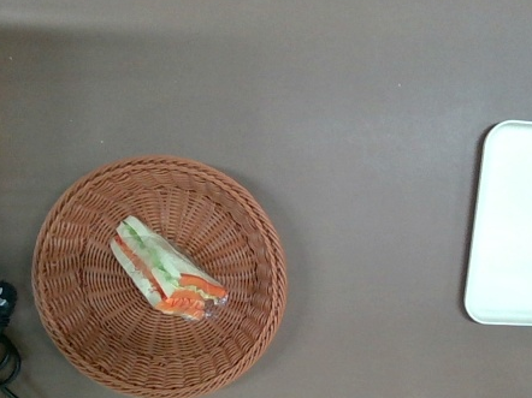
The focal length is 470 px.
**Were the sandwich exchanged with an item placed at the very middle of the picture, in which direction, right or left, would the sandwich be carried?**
right

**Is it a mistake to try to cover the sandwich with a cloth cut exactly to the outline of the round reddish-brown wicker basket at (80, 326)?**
no

